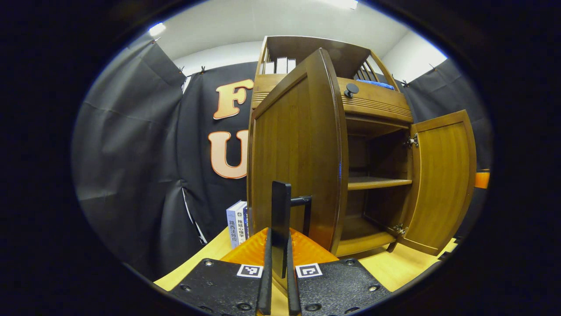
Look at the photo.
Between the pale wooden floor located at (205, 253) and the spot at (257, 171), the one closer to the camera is the spot at (257, 171).
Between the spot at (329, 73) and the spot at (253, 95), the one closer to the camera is the spot at (329, 73).
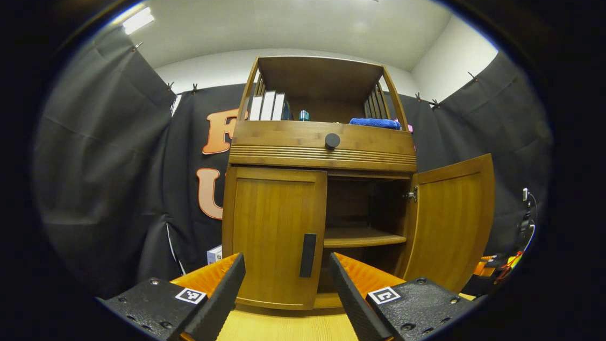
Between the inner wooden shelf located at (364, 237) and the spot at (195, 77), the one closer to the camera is the inner wooden shelf located at (364, 237).
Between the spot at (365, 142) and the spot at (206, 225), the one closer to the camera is the spot at (365, 142).
